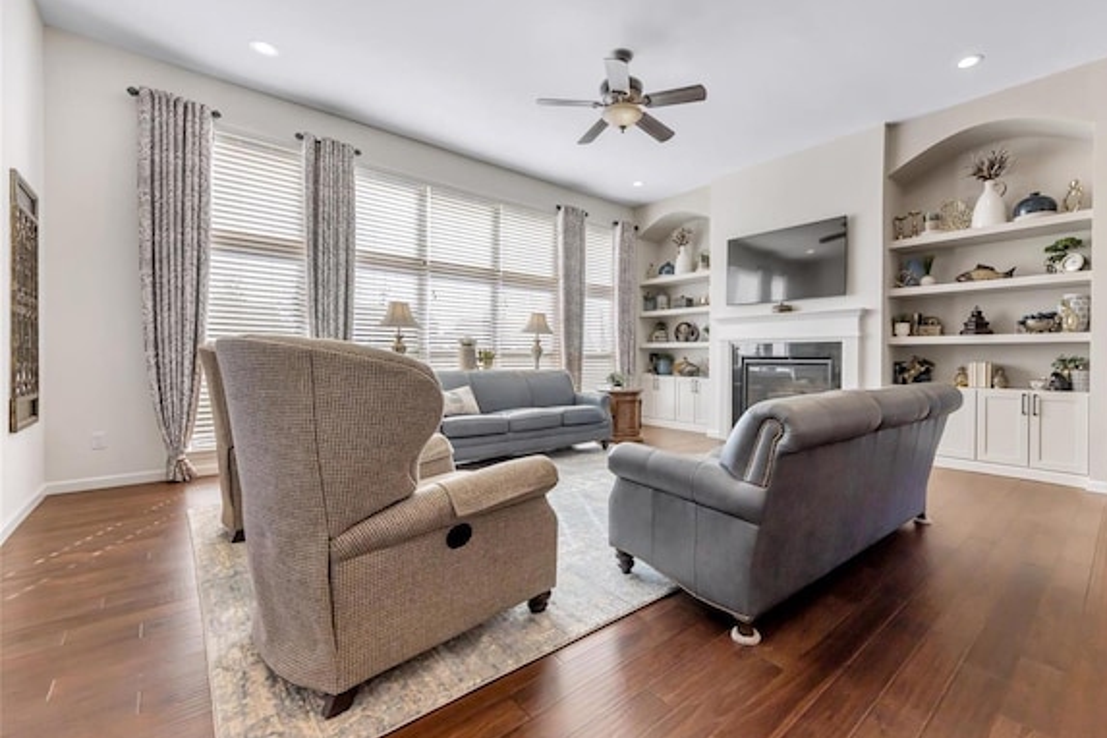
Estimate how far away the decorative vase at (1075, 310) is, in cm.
399.9
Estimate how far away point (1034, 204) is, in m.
4.121
